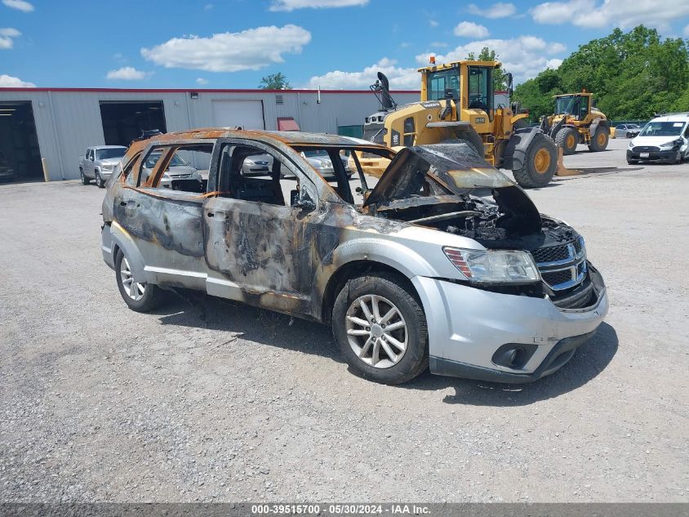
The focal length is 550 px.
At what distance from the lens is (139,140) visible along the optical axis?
20.5 feet

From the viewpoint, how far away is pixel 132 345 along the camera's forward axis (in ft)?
15.9

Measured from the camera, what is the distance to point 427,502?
269 cm

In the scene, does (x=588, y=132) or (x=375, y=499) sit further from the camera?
(x=588, y=132)

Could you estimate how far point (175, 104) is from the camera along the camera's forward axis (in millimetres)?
31992

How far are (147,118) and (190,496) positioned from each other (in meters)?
36.5

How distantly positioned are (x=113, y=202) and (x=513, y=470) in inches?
184

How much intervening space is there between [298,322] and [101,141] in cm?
2944

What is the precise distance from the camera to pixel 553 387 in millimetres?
3788

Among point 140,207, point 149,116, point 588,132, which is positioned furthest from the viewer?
point 149,116

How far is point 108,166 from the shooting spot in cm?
2245

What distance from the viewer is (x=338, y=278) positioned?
4.11 metres

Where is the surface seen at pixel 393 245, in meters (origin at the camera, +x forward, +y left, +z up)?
(3.71, -0.34, 0.09)

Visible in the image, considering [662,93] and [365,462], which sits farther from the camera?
[662,93]

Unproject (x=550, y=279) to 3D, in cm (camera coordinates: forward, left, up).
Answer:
(383, -145, -15)

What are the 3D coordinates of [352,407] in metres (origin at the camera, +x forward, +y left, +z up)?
(3.64, -0.05, -0.99)

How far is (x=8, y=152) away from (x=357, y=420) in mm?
38683

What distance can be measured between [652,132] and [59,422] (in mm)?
23538

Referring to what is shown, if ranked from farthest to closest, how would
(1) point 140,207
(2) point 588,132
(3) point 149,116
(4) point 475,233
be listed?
(3) point 149,116, (2) point 588,132, (1) point 140,207, (4) point 475,233

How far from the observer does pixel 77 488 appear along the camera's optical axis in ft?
9.46

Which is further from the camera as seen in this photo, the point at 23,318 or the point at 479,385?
the point at 23,318

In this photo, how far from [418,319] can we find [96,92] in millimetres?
31312

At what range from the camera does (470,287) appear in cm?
346
